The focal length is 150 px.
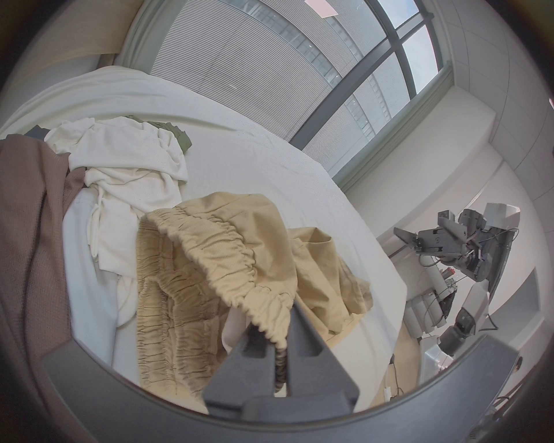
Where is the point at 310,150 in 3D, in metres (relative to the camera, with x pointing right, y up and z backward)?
(0.357, 0.737, -1.452)

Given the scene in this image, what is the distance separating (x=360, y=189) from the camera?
186.2cm

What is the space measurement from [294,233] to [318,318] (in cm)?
13.7

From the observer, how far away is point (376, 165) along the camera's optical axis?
5.528ft

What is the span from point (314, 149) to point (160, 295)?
1660 mm

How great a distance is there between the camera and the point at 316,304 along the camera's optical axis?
6.55 inches

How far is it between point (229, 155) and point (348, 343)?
0.515 metres

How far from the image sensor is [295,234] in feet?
0.822

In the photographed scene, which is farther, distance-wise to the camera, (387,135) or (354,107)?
(387,135)

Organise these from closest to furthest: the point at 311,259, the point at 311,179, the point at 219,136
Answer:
the point at 311,259 → the point at 219,136 → the point at 311,179

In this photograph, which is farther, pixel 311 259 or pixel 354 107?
pixel 354 107

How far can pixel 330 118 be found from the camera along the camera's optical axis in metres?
1.202

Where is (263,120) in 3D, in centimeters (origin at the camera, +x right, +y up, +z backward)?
(-11.6, 87.8, -114.4)

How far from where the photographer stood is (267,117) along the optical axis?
1.134m

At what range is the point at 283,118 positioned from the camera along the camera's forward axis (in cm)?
119.3

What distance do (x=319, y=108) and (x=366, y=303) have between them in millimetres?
1540

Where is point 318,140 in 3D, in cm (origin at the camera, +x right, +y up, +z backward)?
(43.5, 82.4, -138.4)

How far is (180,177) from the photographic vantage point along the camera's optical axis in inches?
7.64

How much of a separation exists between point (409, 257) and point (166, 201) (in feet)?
9.080

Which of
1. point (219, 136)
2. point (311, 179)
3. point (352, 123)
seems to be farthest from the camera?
point (352, 123)

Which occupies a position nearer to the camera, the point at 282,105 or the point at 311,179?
the point at 311,179

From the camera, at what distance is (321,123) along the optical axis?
1.191m

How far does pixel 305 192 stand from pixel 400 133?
1.882m
